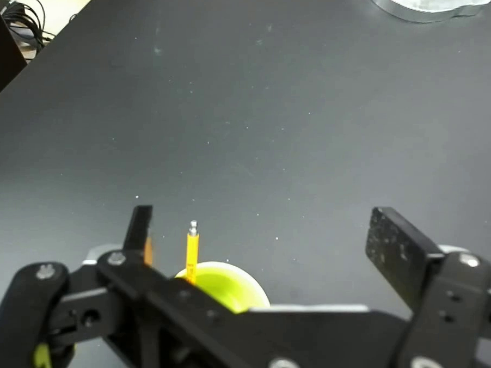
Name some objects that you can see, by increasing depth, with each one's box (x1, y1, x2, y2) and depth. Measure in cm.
- yellow pen: [186, 220, 199, 284], 28.6 cm
- green cup: [175, 261, 270, 314], 29.9 cm

